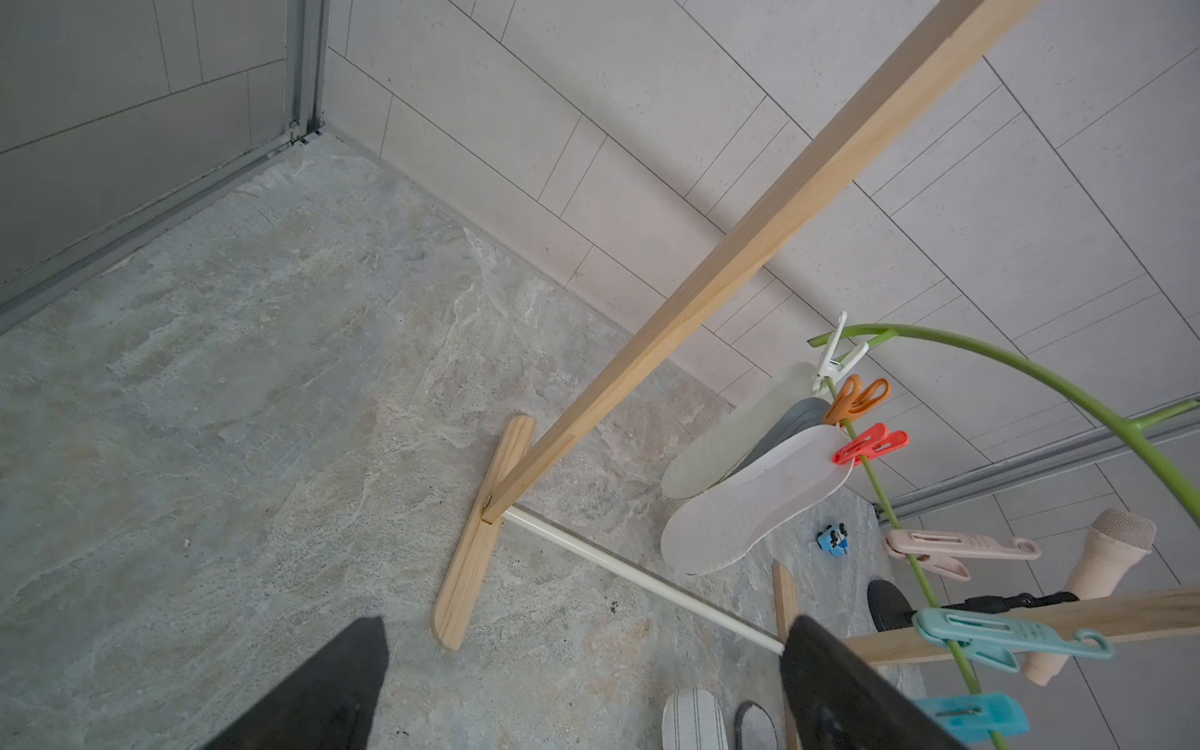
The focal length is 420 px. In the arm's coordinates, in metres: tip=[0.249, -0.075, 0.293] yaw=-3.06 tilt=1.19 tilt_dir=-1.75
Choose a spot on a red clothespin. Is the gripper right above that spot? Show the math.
Red clothespin: at (877, 441)
Going straight down, the gripper lands at: (360, 695)
Offset right in the picture ≈ 0.252 m
Offset up in the picture ≈ 0.132 m
Picture right, in the arm's axes = (cos(yaw), sin(yaw)) = (cos(-3.06), sin(-3.06)) = (-0.997, -0.082)
Picture up, in the arm's axes = (-sin(yaw), cos(yaw)) = (0.082, -0.997)
Move = offset right * picture right + offset up * picture up = 0.252 * (-0.997, -0.082) + 0.132 * (0.082, -0.997) = (-0.240, -0.152) m
Goal = tip + move = (0.249, -0.075) + (-0.240, -0.152) = (0.009, -0.227) m
Distance to move = sqrt((-0.240)^2 + (-0.152)^2) = 0.284 m
Lined up (within 0.02 m)? 0.284 >= 0.02, so no
